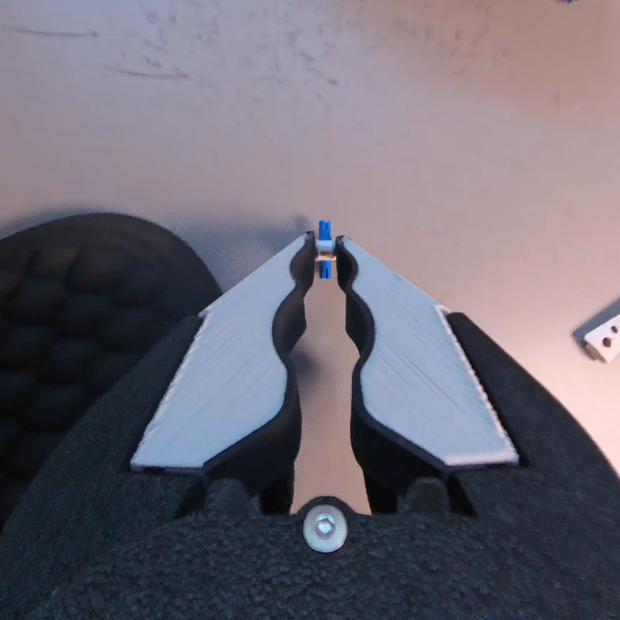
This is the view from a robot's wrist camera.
how far is the spot at (453, 170) from the spot at (469, 387) in real life From the spot at (469, 387) to the spot at (453, 170) it is 12.8cm.
Looking at this photo, what's the depth of the spot at (469, 387)? The distance from the camera to the spot at (469, 387) is 7.7cm.
Need depth of the spot at (597, 398) from the camera. By my estimate, the spot at (597, 398) is 17.2cm from the camera.
